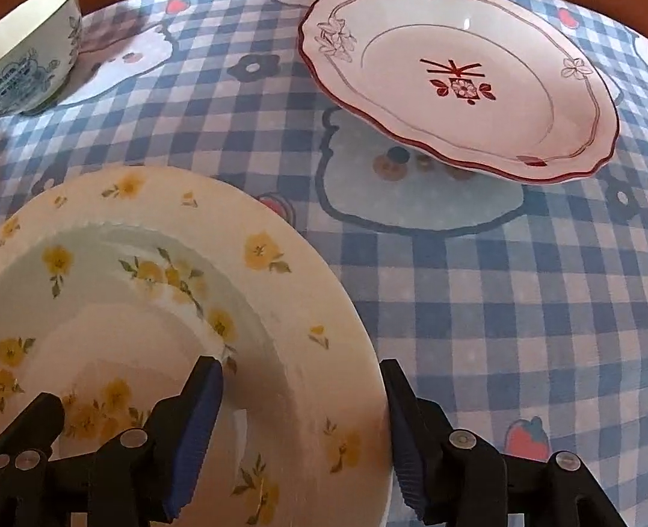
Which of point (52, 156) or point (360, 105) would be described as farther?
point (52, 156)

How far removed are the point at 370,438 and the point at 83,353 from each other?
118mm

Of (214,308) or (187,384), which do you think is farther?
(214,308)

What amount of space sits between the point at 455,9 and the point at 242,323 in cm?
23.1

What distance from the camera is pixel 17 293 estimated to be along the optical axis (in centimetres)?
11.9

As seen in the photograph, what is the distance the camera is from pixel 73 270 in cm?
12.8

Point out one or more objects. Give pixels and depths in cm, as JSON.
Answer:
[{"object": "red-trimmed plate", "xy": [461, 83], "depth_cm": 17.9}]

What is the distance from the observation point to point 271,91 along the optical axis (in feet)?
0.616

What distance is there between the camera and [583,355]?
0.423ft

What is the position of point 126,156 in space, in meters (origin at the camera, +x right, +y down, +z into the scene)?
(-0.106, -0.059, 0.174)

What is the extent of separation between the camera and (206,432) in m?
0.091

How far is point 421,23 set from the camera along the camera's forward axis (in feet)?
0.637

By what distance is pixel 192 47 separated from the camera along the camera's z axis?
0.694ft

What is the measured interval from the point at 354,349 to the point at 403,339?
0.040 metres

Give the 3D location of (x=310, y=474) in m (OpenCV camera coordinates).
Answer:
(-0.003, 0.056, 0.087)

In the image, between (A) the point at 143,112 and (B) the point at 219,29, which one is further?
(B) the point at 219,29

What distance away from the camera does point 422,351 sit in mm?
133

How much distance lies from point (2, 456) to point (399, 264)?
148mm
